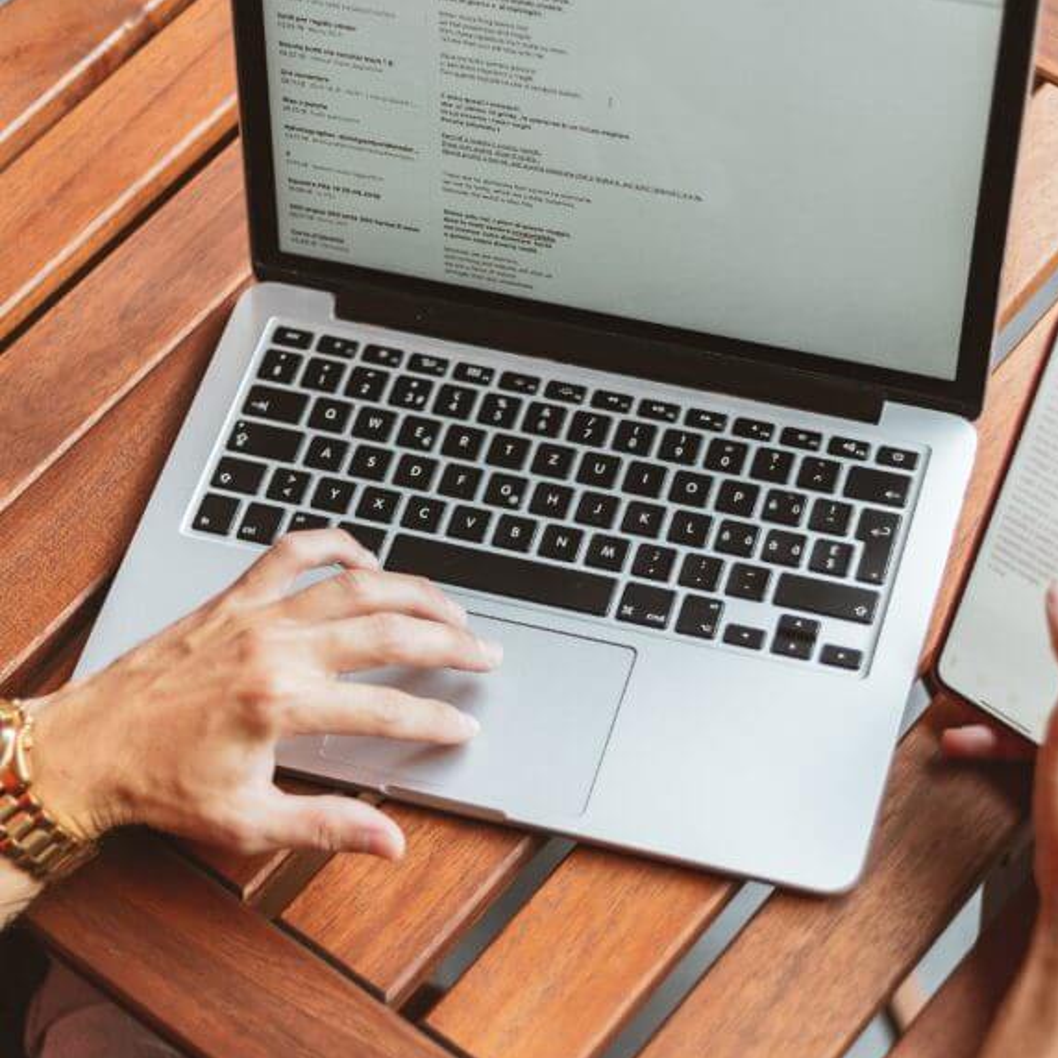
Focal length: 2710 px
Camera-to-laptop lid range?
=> 1037 millimeters.
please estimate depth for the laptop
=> 1100 millimeters.
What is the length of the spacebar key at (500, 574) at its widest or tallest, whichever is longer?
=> 90 millimeters.
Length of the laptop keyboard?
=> 272 millimeters.
